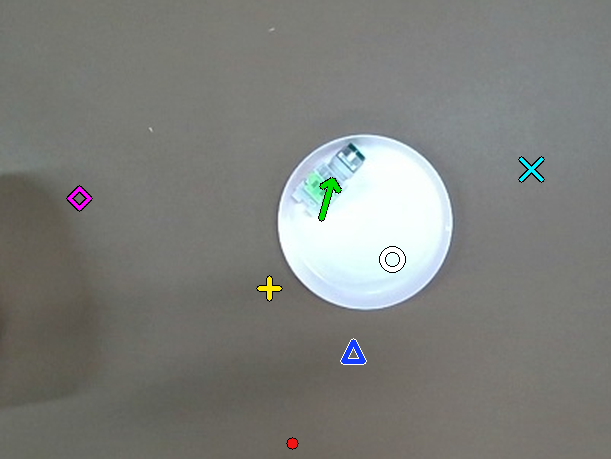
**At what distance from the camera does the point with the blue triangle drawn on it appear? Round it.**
65 centimeters

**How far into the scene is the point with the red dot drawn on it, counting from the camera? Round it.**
67 centimeters

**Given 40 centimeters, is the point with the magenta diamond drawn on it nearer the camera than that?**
nope

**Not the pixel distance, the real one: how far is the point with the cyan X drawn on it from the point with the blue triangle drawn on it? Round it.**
28 centimeters

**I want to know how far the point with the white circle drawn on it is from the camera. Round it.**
64 centimeters

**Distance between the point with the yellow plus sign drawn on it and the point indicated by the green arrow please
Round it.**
14 centimeters

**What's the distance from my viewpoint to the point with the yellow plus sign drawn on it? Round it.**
66 centimeters

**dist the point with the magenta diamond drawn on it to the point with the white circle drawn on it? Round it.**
35 centimeters

